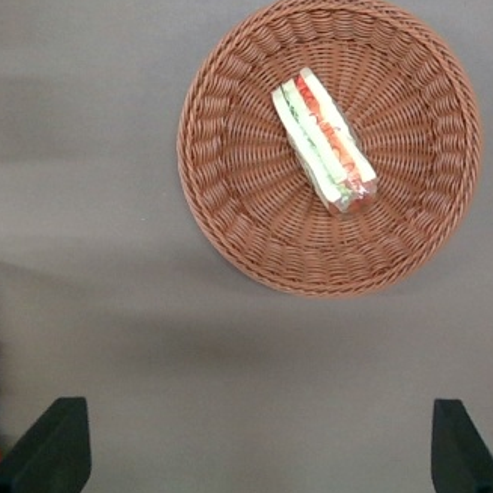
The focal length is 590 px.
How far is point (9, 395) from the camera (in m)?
0.659
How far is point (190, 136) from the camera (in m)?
0.566
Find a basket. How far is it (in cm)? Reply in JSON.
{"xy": [231, 174], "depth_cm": 61.0}
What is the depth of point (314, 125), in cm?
53.6
